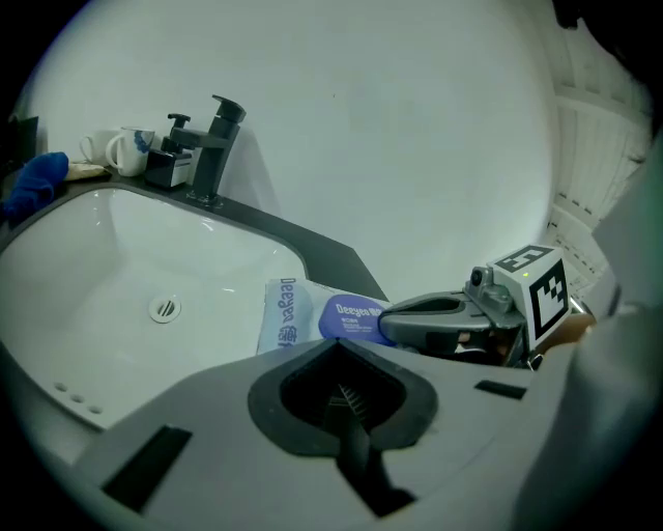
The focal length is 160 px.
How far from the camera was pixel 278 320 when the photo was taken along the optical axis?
13.5 cm

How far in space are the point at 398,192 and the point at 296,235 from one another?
314mm

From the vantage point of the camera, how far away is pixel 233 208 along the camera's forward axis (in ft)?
0.935

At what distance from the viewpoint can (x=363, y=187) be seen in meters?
0.378

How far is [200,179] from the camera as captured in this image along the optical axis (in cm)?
21.2

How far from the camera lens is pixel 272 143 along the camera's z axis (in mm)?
267

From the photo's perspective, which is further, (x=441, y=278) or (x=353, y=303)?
(x=441, y=278)

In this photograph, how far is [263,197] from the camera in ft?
1.080

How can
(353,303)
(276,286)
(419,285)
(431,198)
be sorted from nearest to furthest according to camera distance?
1. (276,286)
2. (353,303)
3. (431,198)
4. (419,285)

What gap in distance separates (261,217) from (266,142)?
0.161 meters

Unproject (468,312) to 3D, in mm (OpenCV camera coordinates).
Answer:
(132, 48, 121)

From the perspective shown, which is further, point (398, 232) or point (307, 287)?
point (398, 232)

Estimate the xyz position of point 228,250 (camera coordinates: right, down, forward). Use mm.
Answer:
(-191, -25, 254)

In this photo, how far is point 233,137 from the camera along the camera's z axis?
0.203m

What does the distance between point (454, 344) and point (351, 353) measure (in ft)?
0.331

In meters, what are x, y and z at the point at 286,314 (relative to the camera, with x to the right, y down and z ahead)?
(-0.044, 0.048, 0.141)

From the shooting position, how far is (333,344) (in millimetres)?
94

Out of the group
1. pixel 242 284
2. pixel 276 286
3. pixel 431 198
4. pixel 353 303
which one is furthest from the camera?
pixel 431 198

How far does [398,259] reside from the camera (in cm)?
58.9

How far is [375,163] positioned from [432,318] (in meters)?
0.376

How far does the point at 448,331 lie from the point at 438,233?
1.953 feet

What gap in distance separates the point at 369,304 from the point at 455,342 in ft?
0.368

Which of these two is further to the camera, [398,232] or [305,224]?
[398,232]
